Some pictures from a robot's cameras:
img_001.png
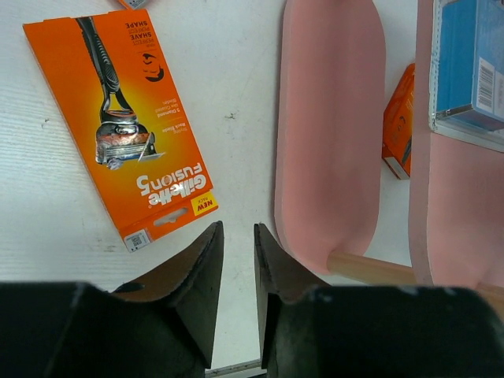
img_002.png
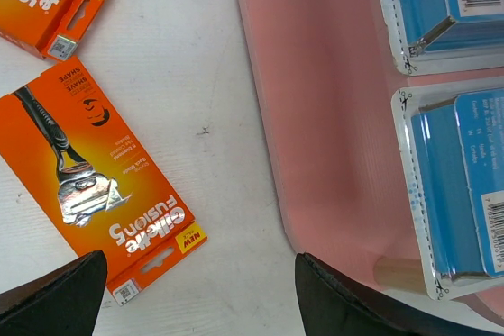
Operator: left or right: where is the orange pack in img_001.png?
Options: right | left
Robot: right
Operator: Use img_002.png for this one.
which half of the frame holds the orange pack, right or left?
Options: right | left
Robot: left
